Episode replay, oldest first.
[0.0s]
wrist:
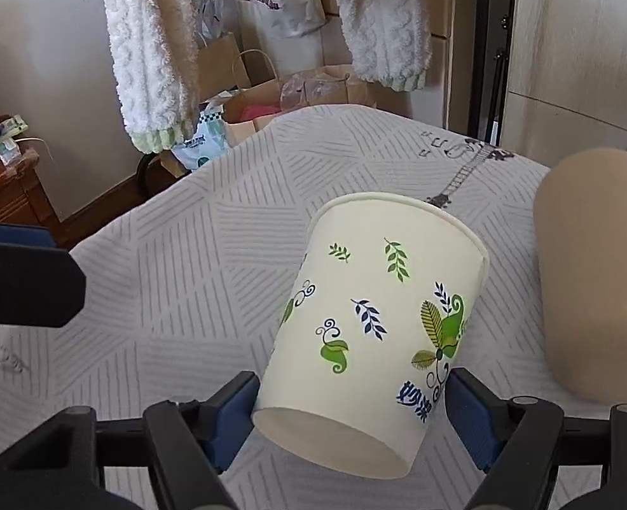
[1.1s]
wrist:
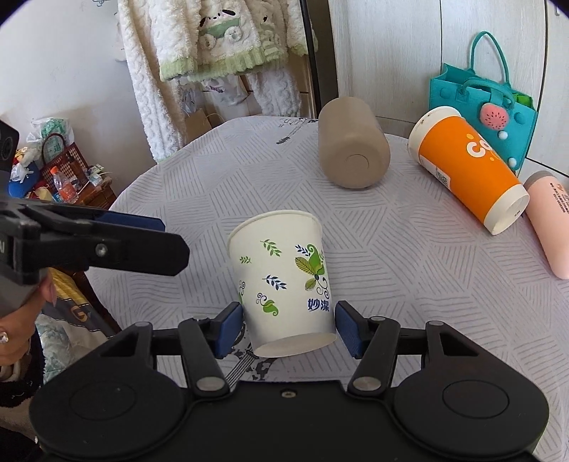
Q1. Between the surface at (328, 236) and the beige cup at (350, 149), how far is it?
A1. About 8.6 centimetres.

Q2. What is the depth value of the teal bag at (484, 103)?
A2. About 42.8 centimetres.

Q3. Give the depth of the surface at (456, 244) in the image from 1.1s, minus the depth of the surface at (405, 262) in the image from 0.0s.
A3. 7.6 centimetres.

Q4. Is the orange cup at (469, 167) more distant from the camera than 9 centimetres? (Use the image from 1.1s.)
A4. Yes.

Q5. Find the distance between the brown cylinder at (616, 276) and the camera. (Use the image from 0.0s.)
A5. About 15.4 centimetres.

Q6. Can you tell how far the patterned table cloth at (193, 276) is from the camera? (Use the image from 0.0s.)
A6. About 26.5 centimetres.

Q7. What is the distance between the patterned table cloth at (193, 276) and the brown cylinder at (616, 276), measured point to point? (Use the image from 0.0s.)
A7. About 21.5 centimetres.

